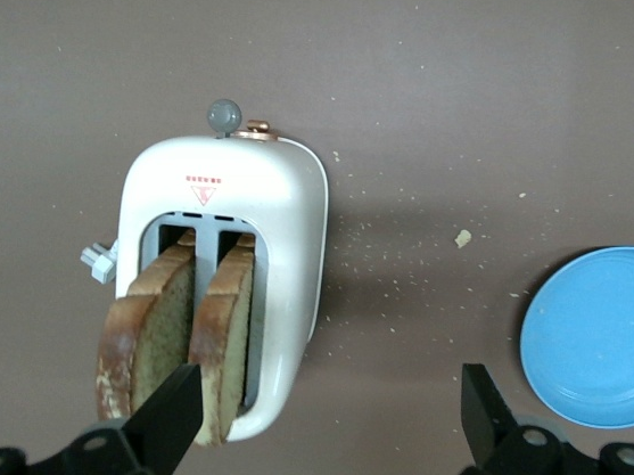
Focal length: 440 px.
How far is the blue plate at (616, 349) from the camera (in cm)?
47.9
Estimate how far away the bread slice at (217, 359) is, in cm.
25.6
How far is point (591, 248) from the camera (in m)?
0.460
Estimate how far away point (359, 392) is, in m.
0.486
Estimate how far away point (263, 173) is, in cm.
29.3
